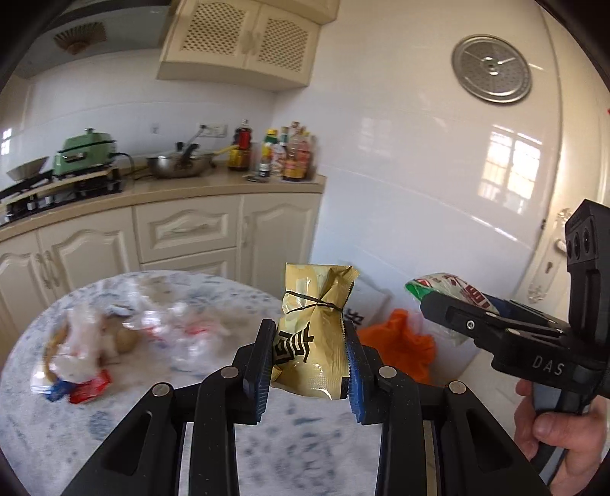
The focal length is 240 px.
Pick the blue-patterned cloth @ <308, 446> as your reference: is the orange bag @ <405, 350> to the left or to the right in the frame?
right

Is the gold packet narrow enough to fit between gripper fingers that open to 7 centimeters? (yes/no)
yes

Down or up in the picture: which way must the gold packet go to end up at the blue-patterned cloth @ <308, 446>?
down

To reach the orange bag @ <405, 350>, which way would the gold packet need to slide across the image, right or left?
right

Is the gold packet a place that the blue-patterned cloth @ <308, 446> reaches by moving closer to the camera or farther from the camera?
closer

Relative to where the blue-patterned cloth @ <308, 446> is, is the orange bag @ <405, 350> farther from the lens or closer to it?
farther

